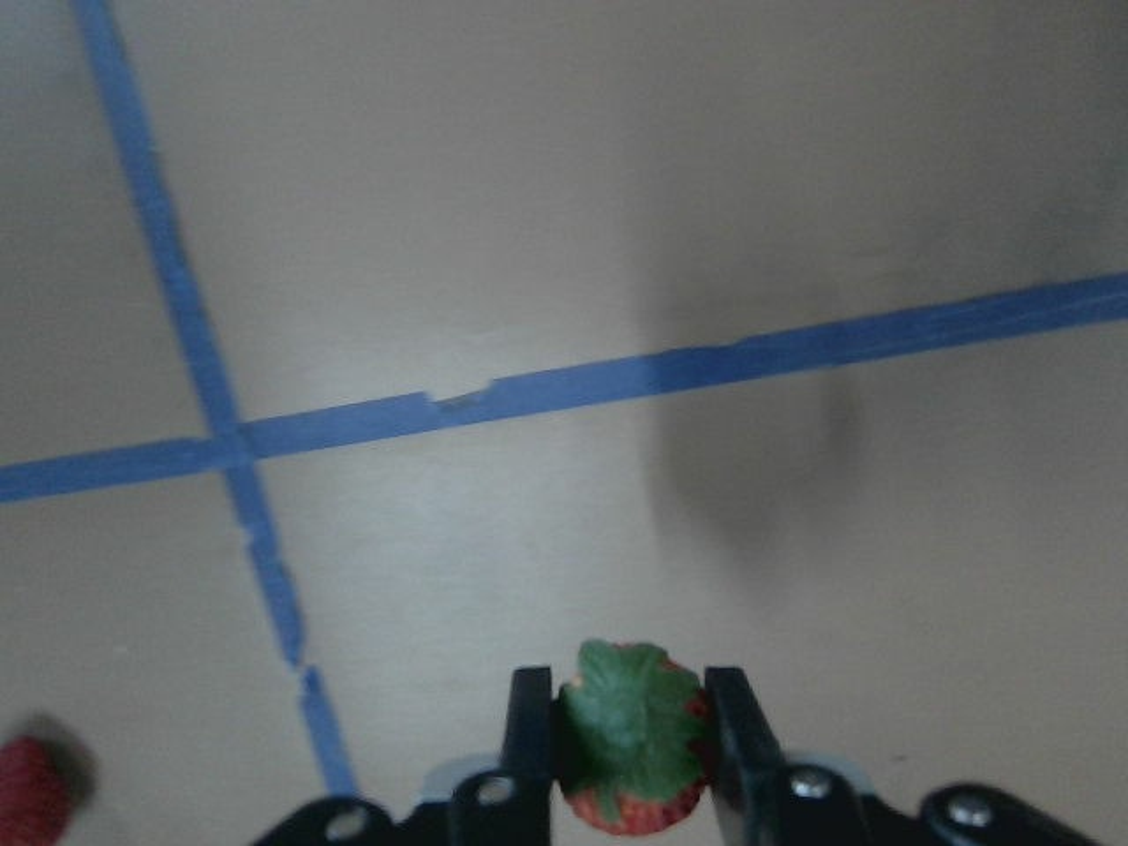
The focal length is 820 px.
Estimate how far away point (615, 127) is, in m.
0.176
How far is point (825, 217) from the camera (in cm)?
17.6
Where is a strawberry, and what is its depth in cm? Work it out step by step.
Position in the image: (631, 705)
Opposite edges: (563, 737), (707, 737)
Span in pixels = 707 − 563 = 144 px
Physical span ≈ 2.4 cm
Distance from the camera = focal length × physical span / span in pixels = 820 × 2.4 / 144 = 13.7 cm
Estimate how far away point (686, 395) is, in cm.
18.9
